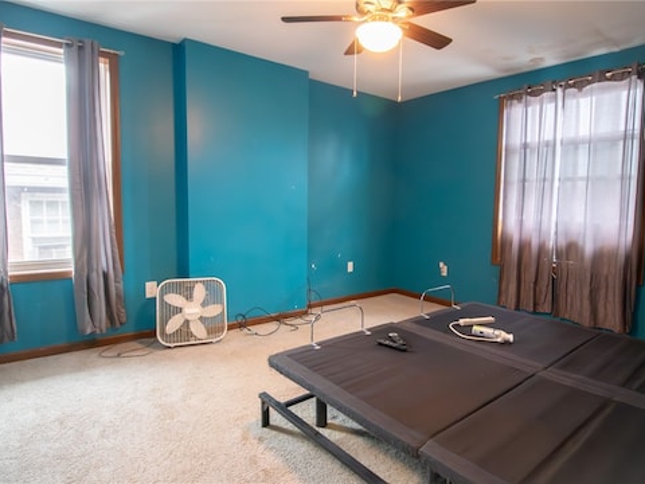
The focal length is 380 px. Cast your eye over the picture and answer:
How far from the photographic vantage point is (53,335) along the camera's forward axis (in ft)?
10.2

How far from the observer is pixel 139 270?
3.39 m

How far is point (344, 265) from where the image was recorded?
4676 millimetres

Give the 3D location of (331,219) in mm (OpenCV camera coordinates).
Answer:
(123, -262, 4545)

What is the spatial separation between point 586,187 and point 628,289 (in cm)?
91

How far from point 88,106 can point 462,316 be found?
312 centimetres

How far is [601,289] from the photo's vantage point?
300 centimetres

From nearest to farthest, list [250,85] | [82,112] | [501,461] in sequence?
[501,461], [82,112], [250,85]

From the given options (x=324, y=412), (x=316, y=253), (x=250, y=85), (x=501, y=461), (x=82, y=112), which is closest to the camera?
(x=501, y=461)

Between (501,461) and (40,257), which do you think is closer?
(501,461)

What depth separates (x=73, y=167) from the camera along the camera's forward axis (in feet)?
9.75

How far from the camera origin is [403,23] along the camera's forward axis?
2.02 meters

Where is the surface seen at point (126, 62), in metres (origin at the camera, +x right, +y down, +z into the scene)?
(-1.53, -1.42, 3.21)

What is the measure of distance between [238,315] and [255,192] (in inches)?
45.5

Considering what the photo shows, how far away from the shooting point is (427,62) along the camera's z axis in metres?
3.41

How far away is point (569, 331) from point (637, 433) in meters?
1.11

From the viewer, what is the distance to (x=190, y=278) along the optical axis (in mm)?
3346

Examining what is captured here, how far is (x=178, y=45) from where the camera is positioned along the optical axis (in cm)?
337

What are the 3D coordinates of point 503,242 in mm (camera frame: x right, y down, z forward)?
(1860, 8, 3733)

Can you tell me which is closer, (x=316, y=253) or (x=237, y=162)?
(x=237, y=162)

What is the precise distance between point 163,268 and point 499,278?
3.25 metres

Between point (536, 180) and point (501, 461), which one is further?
point (536, 180)

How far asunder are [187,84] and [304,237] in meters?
1.72
